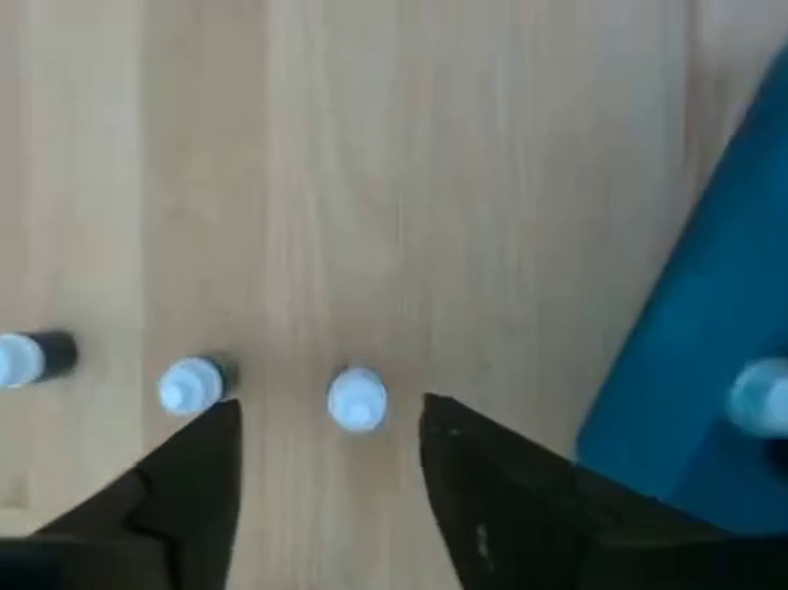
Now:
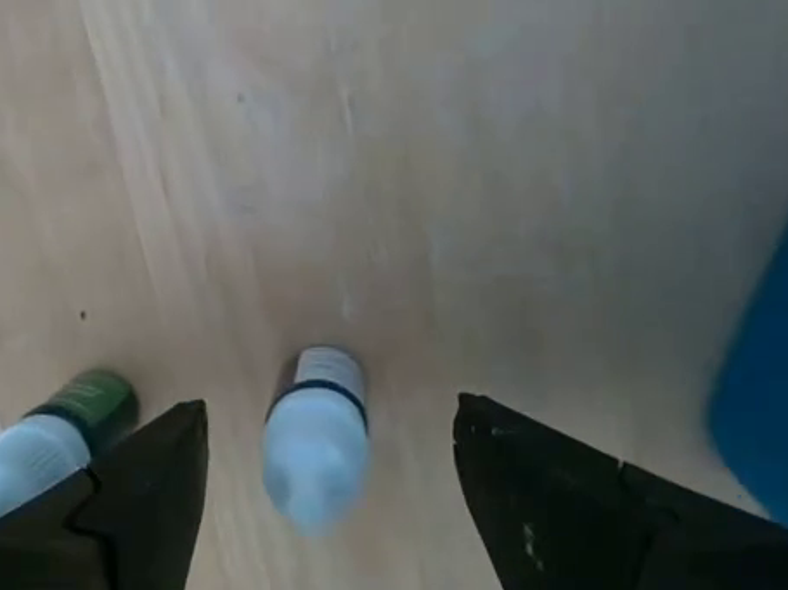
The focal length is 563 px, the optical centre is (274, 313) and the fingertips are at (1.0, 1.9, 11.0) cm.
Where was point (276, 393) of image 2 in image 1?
[329, 382]
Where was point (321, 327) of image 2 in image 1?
[362, 348]
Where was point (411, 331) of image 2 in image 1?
[414, 358]
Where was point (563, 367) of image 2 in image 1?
[498, 393]
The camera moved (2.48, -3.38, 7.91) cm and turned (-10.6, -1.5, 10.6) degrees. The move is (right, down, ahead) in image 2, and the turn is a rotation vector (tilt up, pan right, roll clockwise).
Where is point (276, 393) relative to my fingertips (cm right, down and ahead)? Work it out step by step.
Match in image 1: (329, 382)
Lens distortion: small
Without the rotation = (329, 382) rotated by (10.6, 1.5, -10.6) degrees = (346, 265)
Parallax in y = 265 − 393 = -128 px
Pixels from centre = 265 − 313 = -48 px
Depth = (focal length × move down − pixels from centre × move ahead) / parallax = (563 × (-3.38) − (-48) × 7.91) / (-128) = (-1902.94 − (-379.68)) / (-128) = -1523.26 / (-128) = 11.9 cm
Right of the camera = (x − centre x) × depth / focal length = (276 − 274) × 11.9 / 563 = 0.0 cm
Down from the camera = (y − centre y) × depth / focal length = (393 − 313) × 11.9 / 563 = 1.7 cm
Offset = (right, down, depth) − fingertips = (0.0, 1.7, 11.9) − (1.0, 1.9, 11.0) = (-1.0, -0.2, 0.9) cm
Is that point where the fingertips would close? maybe
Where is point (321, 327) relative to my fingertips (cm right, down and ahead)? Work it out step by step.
Match in image 1: (362, 348)
Lens distortion: small
Without the rotation = (362, 348) rotated by (10.6, 1.5, -10.6) degrees = (373, 225)
Parallax in y = 225 − 327 = -102 px
Pixels from centre = 225 − 313 = -88 px
Depth = (focal length × move down − pixels from centre × move ahead) / parallax = (563 × (-3.38) − (-88) × 7.91) / (-102) = (-1902.94 − (-696.08)) / (-102) = -1206.86 / (-102) = 11.8 cm
Right of the camera = (x − centre x) × depth / focal length = (321 − 274) × 11.8 / 563 = 1.0 cm
Down from the camera = (y − centre y) × depth / focal length = (327 − 313) × 11.8 / 563 = 0.3 cm
Offset = (right, down, depth) − fingertips = (1.0, 0.3, 11.8) − (1.0, 1.9, 11.0) = (0.0, -1.6, 0.8) cm
Is that point where the fingertips would close? maybe
